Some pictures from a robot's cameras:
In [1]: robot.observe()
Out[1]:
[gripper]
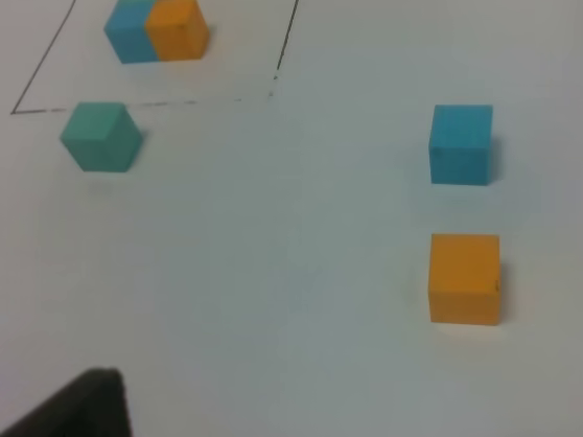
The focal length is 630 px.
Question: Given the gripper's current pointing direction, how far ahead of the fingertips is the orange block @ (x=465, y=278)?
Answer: 8.5 inches

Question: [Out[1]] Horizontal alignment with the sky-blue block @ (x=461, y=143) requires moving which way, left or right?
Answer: Right

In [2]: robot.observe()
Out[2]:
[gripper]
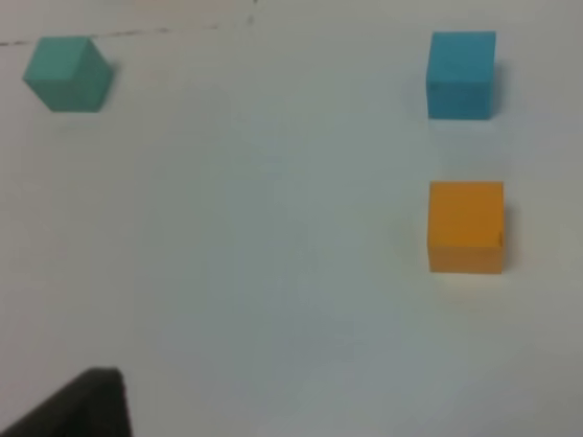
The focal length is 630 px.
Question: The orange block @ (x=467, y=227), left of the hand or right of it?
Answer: Right

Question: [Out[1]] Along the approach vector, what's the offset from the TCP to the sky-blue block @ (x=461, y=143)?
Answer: 11.8 inches

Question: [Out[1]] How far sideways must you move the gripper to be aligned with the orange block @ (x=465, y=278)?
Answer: Right 2.8 inches

